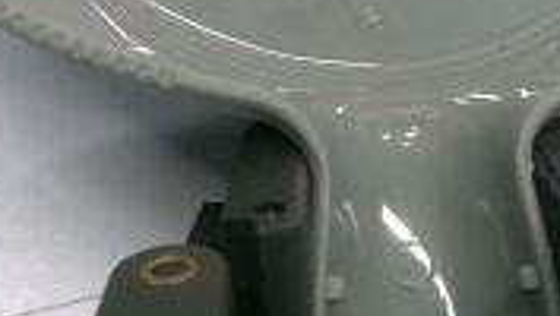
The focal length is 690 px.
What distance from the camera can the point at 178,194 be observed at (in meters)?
0.118

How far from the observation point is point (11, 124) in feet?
0.402

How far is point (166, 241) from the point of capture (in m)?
0.115

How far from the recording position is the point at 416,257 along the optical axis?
0.090 m

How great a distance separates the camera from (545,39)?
11.7cm

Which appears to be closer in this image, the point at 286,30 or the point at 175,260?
the point at 175,260

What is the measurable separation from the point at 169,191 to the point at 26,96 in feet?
0.097

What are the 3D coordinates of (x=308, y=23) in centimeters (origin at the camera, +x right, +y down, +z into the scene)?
(0.5, -2.3, 12.4)

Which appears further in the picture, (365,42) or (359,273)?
(365,42)

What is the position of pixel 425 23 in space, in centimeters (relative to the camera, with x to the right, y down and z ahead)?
(2.6, -2.4, 12.3)

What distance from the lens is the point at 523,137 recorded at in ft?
0.307

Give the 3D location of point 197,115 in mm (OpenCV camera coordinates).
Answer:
(-13, -7, 120)

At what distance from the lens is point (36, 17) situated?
99 millimetres

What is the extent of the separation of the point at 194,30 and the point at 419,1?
0.040 meters

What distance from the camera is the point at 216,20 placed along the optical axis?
125mm

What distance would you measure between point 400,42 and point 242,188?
0.159 ft

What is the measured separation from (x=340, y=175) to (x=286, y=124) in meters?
0.010

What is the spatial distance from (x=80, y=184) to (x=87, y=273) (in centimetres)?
1.5

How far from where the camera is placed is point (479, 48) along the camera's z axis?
0.119 meters

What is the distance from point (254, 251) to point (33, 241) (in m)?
0.050

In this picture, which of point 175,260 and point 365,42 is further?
point 365,42
